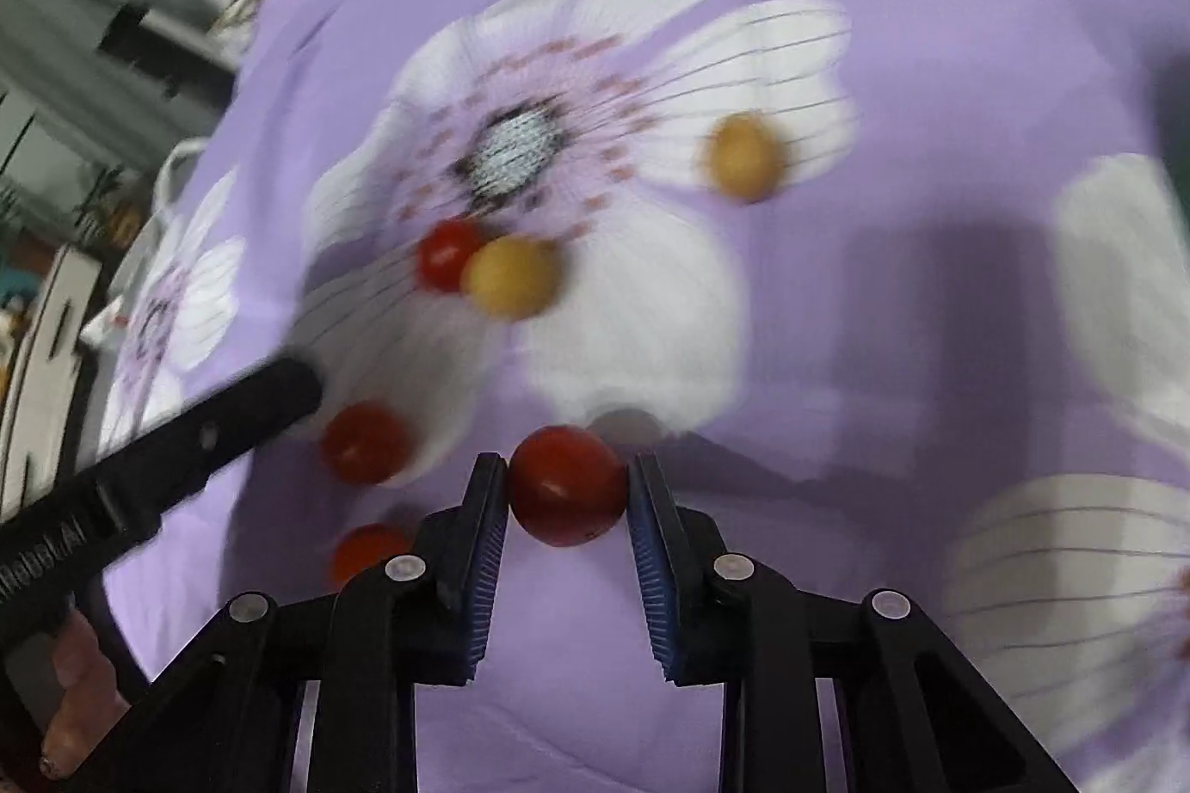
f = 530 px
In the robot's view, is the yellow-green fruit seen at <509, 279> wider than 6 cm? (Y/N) N.
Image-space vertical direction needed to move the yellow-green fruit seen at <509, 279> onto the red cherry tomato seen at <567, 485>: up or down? Down.
